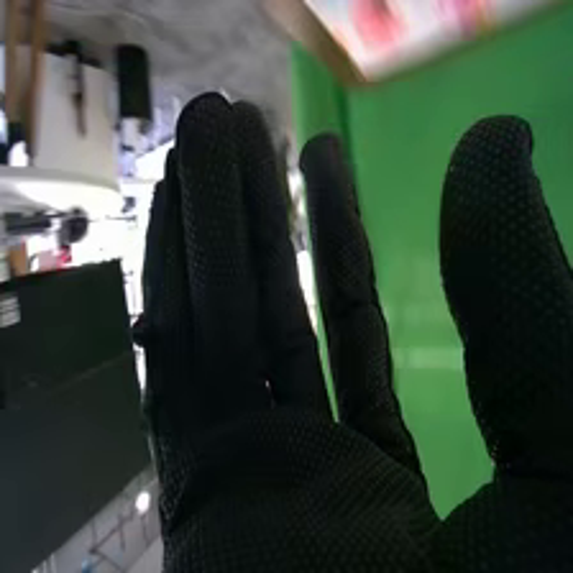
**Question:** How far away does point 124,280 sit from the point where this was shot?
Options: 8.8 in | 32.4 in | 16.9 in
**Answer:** 32.4 in

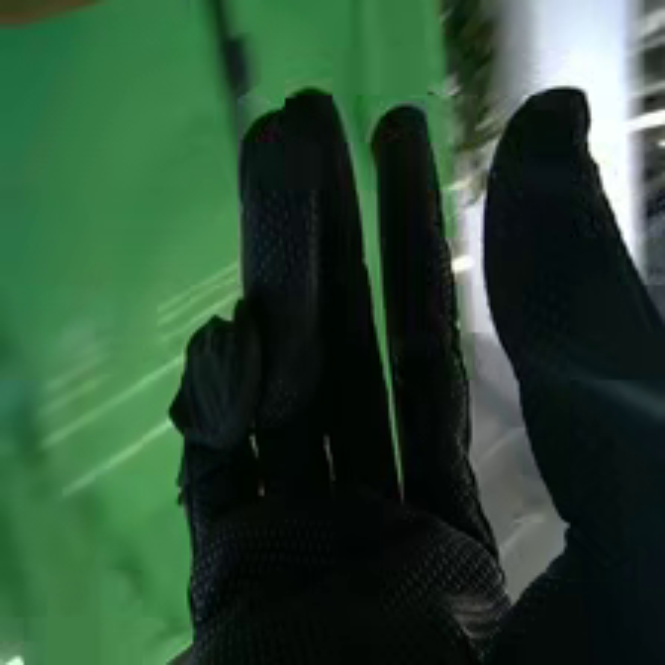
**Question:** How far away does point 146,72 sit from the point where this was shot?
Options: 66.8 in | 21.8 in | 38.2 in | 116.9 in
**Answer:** 38.2 in

